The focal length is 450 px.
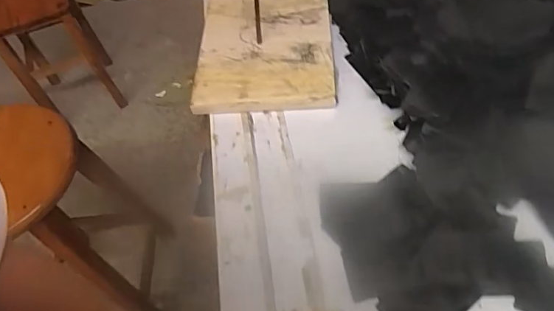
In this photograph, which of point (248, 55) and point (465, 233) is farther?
point (248, 55)

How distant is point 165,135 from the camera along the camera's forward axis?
1613 mm

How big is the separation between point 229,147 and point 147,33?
58.71 inches

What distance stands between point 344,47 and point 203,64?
203 mm

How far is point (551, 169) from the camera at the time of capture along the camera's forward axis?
18.01 inches

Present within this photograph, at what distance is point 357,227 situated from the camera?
474 millimetres

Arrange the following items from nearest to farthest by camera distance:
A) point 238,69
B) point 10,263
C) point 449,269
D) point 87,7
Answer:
point 10,263 < point 449,269 < point 238,69 < point 87,7

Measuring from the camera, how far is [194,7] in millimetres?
1890

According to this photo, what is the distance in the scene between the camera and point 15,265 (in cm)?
32.1

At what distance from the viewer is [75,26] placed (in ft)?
4.62

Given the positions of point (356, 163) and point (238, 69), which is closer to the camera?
point (356, 163)

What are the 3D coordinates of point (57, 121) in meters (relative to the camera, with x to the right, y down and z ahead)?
(-0.401, -0.063, 0.825)

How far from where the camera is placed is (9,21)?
1279mm

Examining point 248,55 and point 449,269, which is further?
point 248,55

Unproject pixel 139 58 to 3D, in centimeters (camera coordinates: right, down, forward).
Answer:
(-58.1, -41.4, 187.5)

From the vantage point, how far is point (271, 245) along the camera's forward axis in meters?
0.48

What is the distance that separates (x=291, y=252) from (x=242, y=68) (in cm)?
26.1

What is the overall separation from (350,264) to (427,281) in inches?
2.90

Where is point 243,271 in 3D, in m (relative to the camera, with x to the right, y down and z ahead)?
(-0.034, 0.116, 0.466)

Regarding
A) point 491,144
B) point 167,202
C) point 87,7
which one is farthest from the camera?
point 87,7

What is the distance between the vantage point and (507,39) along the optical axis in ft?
1.54

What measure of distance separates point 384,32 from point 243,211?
0.890 feet

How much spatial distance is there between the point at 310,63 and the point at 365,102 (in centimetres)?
9.2
